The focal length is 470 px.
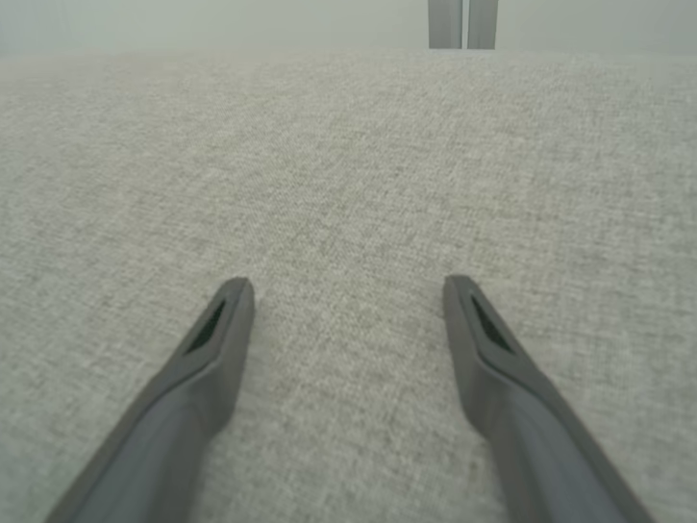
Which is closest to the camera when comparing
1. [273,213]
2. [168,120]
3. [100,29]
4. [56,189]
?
[273,213]

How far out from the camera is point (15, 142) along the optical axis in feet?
0.770

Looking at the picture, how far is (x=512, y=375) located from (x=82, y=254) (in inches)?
5.20

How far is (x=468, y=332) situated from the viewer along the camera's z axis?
0.089 metres

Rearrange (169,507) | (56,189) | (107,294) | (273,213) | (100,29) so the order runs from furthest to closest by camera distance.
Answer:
1. (100,29)
2. (56,189)
3. (273,213)
4. (107,294)
5. (169,507)

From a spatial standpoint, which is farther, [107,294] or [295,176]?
[295,176]

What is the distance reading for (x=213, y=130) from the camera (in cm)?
21.4

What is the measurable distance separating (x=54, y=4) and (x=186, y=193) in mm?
817

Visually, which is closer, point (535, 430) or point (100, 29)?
point (535, 430)

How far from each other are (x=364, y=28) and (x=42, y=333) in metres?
0.570

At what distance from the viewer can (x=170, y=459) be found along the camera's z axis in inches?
2.64

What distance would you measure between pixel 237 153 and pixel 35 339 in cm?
10.6

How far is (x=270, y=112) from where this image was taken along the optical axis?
0.727 ft

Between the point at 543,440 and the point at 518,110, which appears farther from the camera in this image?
the point at 518,110

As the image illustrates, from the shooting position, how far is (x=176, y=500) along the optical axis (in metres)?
0.068

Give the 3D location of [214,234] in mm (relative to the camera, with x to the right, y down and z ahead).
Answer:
(-41, -9, 146)

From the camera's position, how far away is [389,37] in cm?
57.9

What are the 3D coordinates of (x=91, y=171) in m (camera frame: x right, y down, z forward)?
(-0.110, -0.038, 0.196)

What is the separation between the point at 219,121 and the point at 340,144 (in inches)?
2.78

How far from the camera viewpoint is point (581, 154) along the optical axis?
156 mm

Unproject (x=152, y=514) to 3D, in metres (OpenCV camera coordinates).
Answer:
(-0.026, 0.033, 0.061)

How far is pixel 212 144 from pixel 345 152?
0.063 meters

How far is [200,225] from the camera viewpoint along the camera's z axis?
0.152 m
